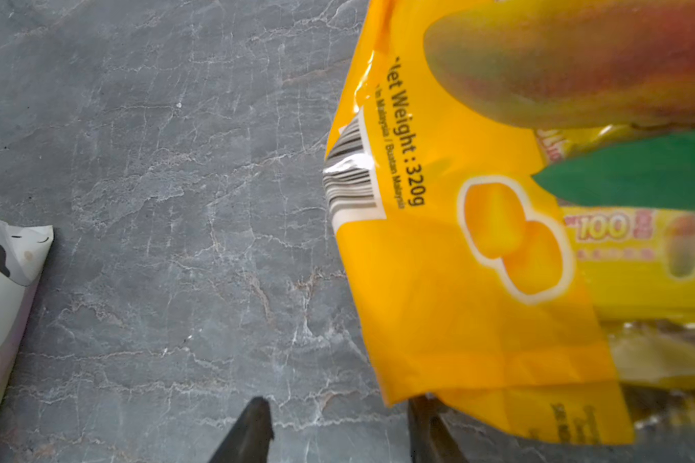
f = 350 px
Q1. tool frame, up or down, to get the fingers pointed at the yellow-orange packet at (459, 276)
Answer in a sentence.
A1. It's up in the gripper's frame.

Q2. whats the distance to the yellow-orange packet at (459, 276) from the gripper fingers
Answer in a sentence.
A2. Distance is 5.0 centimeters.

